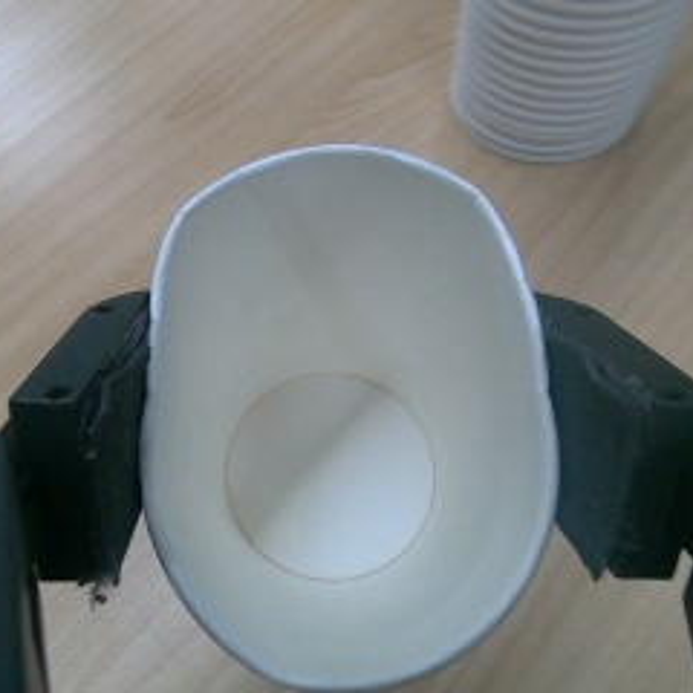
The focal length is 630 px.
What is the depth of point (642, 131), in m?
0.24
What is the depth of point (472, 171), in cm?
24.0
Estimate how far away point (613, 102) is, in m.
0.21
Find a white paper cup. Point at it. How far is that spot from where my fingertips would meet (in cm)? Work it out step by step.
Where the fingertips would meet: pixel (350, 388), depth ≈ 11.4 cm
White paper cup: pixel (350, 440), depth ≈ 13.3 cm
Forward = object depth - fingertip depth = 13.3 - 11.4 = 1.9 cm
Right of the fingertips ≈ 0.2 cm
Down from the fingertips ≈ 1.2 cm
Total distance = √(forward² + right² + down²) = √(1.9² + 0.2² + 1.2²) = 2.3 cm
